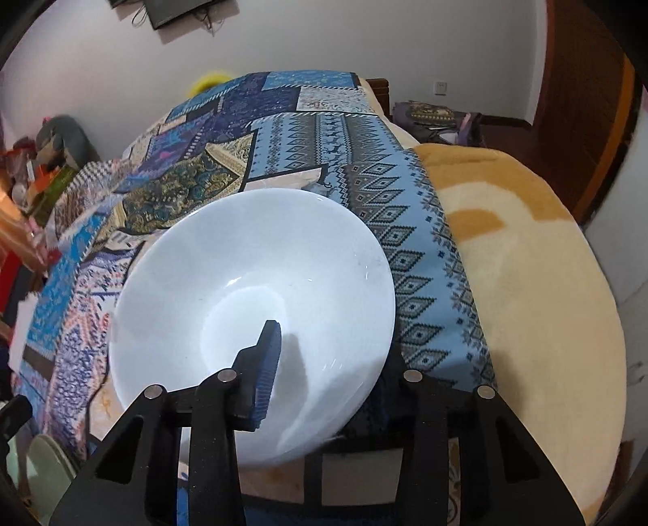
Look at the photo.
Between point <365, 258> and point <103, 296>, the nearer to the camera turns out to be point <365, 258>.
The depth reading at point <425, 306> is 11.2 cm.
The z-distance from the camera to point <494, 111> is 112.6 cm.
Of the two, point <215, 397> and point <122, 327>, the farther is point <122, 327>.
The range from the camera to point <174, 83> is 85.7 cm.
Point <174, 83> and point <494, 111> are 196.0 cm apart.
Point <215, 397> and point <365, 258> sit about 8.2 cm from each other.
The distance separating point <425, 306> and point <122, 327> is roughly 16.0 cm.
